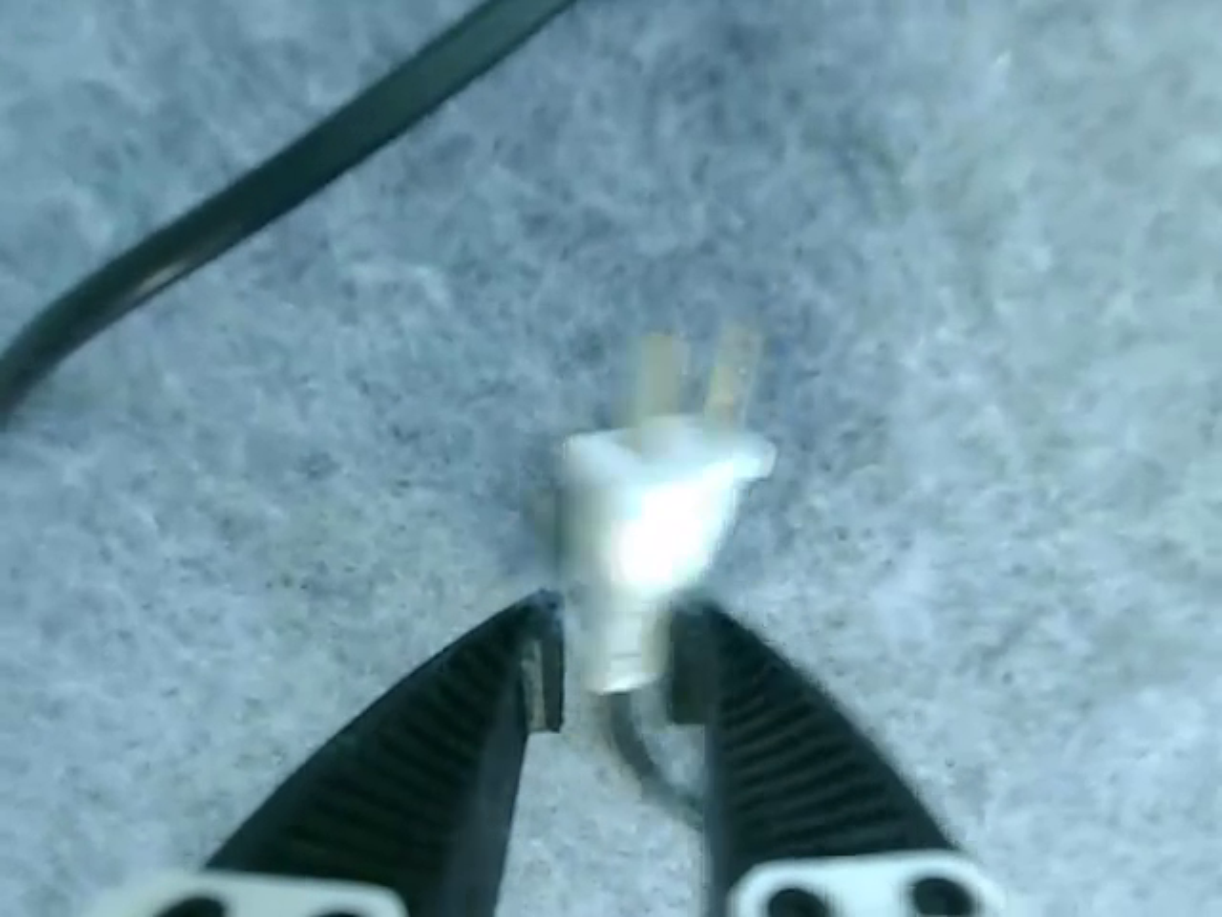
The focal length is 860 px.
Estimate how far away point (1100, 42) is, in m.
0.100
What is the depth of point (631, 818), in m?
0.143
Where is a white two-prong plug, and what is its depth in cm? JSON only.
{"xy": [680, 514], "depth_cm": 10.9}
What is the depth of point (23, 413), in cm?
11.5
